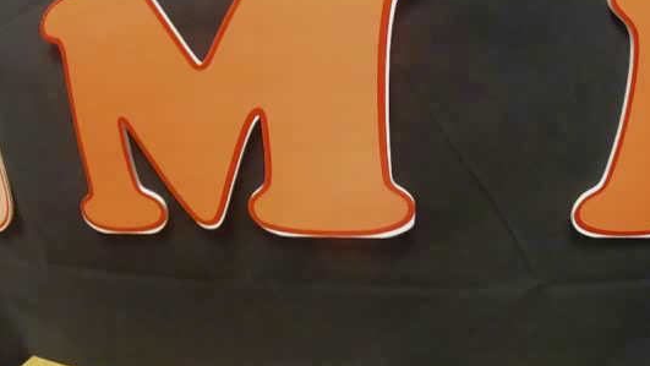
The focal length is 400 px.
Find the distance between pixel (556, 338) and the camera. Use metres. 0.380
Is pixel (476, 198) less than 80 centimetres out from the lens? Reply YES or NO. YES
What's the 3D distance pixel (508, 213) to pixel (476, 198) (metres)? 0.036
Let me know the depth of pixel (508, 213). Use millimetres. 324
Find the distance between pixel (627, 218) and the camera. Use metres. 0.303
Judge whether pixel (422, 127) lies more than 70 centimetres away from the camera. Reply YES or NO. NO
